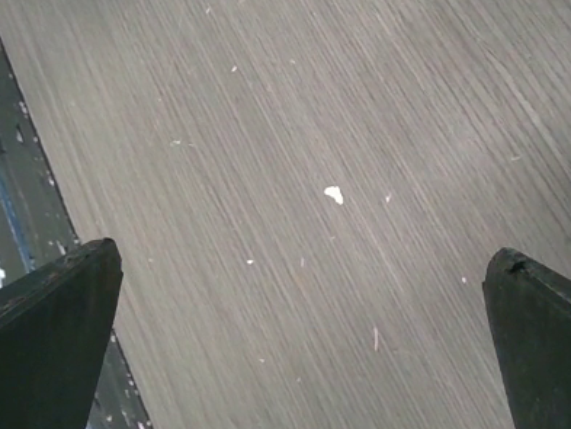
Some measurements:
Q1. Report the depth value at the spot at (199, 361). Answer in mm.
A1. 348 millimetres, roughly.

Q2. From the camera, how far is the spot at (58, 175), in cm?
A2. The depth is 41.6 centimetres.

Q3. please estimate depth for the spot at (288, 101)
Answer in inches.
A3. Estimated at 11.3 inches.

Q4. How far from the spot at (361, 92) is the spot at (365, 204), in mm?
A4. About 47 millimetres apart.

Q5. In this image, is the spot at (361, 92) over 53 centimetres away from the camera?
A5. nope

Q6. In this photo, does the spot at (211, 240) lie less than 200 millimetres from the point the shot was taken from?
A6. nope

